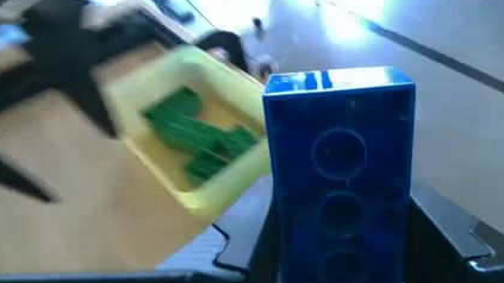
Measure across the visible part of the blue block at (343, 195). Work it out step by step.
Actual size ≈ 3.0 cm
Opposite edges: (274, 195), (408, 195)
Size in pixels = 408 - 274 = 134 px
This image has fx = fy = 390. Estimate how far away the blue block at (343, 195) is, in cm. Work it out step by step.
Depth = focal length × actual size / size in pixels = 390 × 3.0 / 134 = 8.7 cm
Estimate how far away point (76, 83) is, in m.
0.210
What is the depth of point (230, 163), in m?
0.373
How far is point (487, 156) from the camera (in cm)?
145.2
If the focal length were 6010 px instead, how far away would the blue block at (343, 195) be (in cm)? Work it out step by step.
Depth = focal length × actual size / size in pixels = 6010 × 3.0 / 134 = 134.6 cm
